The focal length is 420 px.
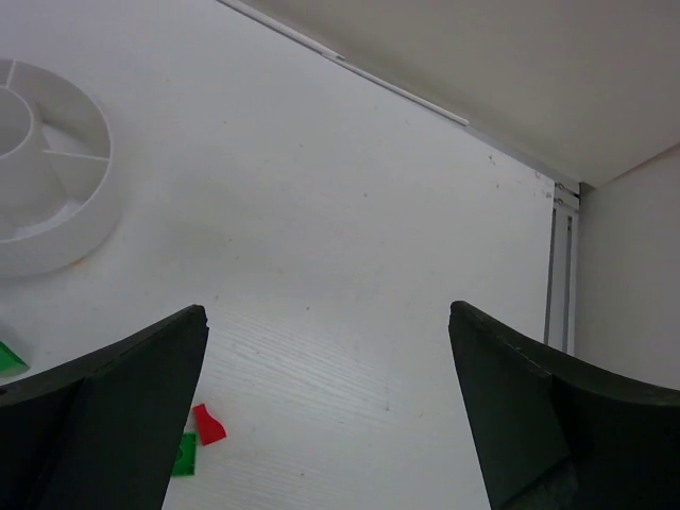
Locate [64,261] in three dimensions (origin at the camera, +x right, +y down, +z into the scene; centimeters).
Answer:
(-21.1, 0.3, 31.5)

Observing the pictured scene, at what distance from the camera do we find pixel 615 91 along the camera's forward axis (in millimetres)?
505

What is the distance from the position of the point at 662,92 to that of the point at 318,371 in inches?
20.08

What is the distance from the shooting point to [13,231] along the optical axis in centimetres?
31.4

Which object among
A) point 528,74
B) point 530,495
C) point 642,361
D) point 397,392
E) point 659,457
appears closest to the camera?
point 659,457

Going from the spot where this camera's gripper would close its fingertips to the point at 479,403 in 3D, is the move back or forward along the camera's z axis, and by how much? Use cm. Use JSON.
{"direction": "back", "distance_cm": 3.3}

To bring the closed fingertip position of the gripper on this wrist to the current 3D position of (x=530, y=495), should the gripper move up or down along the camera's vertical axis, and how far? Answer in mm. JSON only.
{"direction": "down", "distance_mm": 30}

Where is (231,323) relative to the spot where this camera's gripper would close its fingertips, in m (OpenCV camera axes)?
(-0.096, 0.041, 0.235)

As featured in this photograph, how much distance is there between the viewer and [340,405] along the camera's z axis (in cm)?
39.2

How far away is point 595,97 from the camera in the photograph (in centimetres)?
52.0

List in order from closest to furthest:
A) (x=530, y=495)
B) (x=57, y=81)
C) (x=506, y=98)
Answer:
1. (x=530, y=495)
2. (x=57, y=81)
3. (x=506, y=98)

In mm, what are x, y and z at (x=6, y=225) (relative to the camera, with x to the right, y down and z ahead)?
(-247, -24, 306)

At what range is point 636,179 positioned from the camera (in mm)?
582

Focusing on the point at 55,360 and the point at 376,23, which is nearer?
the point at 55,360

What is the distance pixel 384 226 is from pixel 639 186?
1.245 feet

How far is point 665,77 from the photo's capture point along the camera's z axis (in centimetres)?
47.4

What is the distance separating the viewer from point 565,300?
1.839 ft

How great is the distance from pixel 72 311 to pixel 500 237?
473 millimetres

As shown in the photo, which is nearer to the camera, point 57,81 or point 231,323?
point 57,81

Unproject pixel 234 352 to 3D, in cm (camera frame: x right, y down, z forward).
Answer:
(-9.7, 8.4, 37.7)

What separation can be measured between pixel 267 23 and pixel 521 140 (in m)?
0.388

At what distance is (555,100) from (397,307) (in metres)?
0.349

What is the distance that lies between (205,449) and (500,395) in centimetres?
31.0

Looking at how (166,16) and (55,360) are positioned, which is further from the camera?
(166,16)

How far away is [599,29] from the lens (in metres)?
0.450

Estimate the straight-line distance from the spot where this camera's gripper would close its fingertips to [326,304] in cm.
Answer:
27.5

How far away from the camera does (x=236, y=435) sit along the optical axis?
0.353m
